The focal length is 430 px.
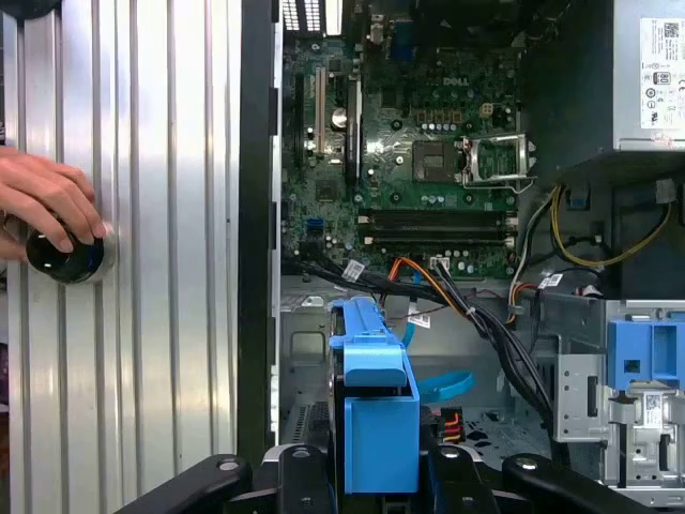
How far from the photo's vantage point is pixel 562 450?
1.014 feet

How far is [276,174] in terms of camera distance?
283 mm

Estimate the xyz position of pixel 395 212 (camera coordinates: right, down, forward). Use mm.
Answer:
(56, -50, 428)

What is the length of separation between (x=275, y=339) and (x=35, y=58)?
425mm

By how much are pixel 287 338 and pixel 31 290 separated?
0.276m

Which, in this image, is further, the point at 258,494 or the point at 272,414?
the point at 272,414

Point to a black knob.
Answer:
[67, 256]

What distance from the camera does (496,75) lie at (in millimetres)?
436

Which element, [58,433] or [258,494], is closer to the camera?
[258,494]

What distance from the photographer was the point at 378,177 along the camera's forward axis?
0.434 metres

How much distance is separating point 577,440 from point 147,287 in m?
0.414

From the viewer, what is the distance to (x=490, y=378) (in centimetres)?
45.1

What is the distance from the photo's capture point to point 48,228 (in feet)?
1.239

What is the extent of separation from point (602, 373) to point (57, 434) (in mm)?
515

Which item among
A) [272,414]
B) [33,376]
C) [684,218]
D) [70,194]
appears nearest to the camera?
[272,414]

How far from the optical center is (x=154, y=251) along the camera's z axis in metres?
0.450

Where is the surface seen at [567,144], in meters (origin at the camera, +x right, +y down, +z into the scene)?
(0.191, -0.099, 0.353)

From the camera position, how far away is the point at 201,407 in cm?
45.0
